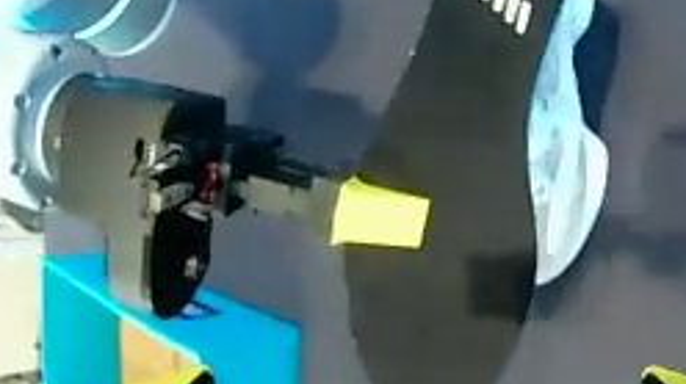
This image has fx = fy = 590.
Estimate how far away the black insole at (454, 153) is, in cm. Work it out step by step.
Real size ≈ 6.9 cm
Opposite edges: (370, 144), (527, 162)
Apparent size = √((527 − 370)² + (162 − 144)²) = 158 px
Distance = focal length × real size ÷ apparent size = 590 × 6.9 ÷ 158 = 25.8 cm
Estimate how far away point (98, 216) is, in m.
0.246
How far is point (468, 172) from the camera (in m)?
0.254
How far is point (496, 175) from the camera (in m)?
0.254
